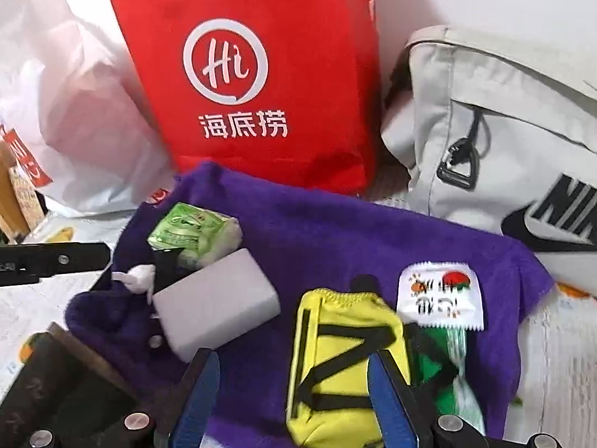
Is a leftward move in the image the correct choice for getting from the yellow pouch to the green tissue pack?
(1) no (2) yes
Answer: 2
If the camera were pointing due north, would the white sponge block at pixel [214, 302] be east or west of the yellow pouch?
(1) east (2) west
Answer: 2
Moving your eyes downward from the top of the picture, which do you hit first: the yellow pouch or the white wad?
(1) the white wad (2) the yellow pouch
Answer: 1
